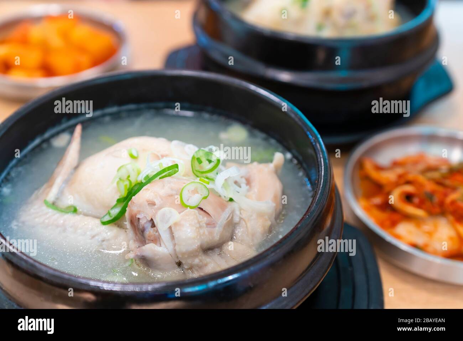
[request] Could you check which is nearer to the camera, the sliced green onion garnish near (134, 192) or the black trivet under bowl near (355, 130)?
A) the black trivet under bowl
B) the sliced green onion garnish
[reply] B
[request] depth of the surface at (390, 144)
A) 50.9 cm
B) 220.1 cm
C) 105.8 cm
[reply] A
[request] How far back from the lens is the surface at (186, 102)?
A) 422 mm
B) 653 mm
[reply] A
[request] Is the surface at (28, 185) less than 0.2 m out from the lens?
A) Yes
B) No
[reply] B
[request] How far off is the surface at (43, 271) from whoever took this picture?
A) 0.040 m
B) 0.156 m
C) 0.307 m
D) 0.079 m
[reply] C
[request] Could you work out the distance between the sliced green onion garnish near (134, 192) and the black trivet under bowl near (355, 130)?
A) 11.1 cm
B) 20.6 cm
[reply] B
